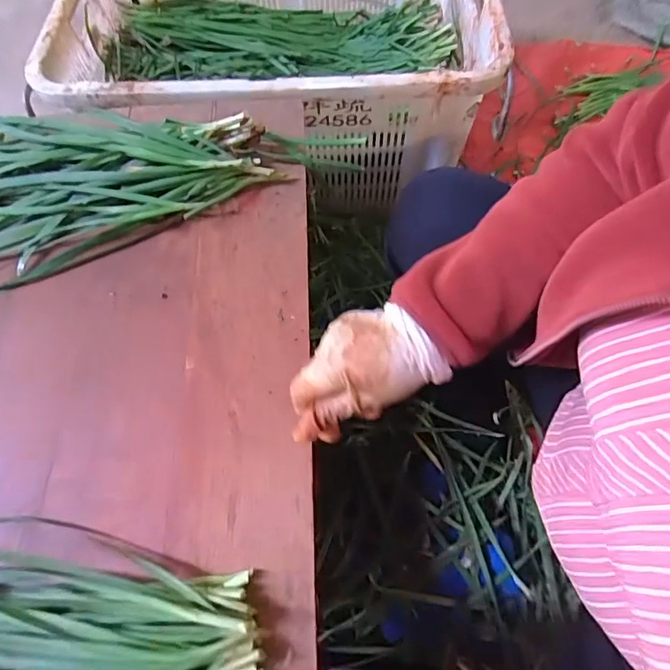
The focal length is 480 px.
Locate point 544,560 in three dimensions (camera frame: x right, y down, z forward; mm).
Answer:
(241, 255, 601)

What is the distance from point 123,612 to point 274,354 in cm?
22.1

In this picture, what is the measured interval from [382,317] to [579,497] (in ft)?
0.580

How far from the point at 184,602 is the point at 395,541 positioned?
29.2 cm

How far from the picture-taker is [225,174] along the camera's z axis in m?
0.504

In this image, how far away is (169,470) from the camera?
427 mm

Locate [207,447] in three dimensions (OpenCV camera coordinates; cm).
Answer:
(-11.3, 9.4, 43.3)

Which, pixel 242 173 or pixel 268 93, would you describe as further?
pixel 268 93

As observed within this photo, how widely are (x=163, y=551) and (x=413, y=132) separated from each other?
0.602m

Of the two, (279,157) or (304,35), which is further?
(304,35)

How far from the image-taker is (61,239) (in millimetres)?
500

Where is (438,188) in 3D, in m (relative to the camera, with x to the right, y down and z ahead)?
(0.100, -0.145, 0.455)

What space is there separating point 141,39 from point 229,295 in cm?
55.1

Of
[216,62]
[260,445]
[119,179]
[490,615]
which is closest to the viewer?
[260,445]

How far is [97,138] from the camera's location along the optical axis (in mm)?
498

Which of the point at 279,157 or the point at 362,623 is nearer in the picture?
the point at 279,157

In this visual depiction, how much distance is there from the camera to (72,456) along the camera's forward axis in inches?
17.14

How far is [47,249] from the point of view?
500mm

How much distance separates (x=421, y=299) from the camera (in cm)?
33.1

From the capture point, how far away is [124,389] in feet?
1.492

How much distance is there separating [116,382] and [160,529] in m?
0.139

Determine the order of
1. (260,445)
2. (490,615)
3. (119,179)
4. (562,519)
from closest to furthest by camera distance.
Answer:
(562,519) < (260,445) < (119,179) < (490,615)

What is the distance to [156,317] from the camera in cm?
47.5
